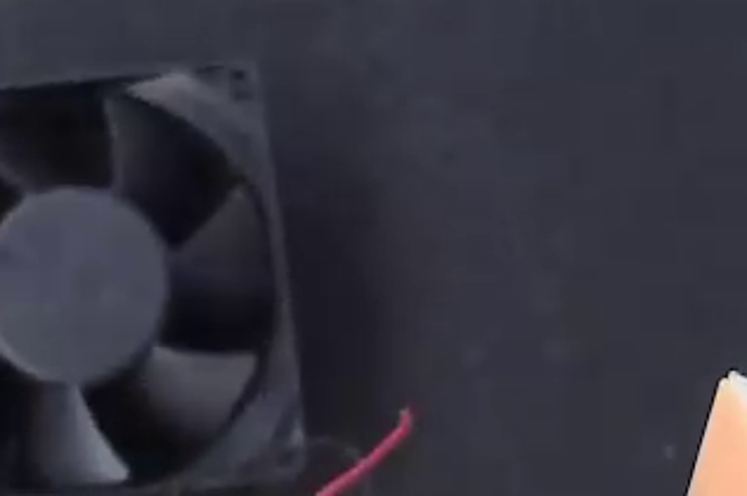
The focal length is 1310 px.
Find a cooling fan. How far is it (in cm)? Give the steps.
Position in the image: (76, 284)
Edges: (58, 82), (101, 491)
Span in pixels = sqrt((101 - 58)^2 + (491 - 82)^2) = 411 px
Real span ≈ 9.3 cm
Distance from the camera = focal length * real span / span in pixels = 1310 * 9.3 / 411 = 29.6 cm
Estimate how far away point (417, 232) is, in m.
0.318
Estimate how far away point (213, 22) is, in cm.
33.4
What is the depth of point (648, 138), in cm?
32.6
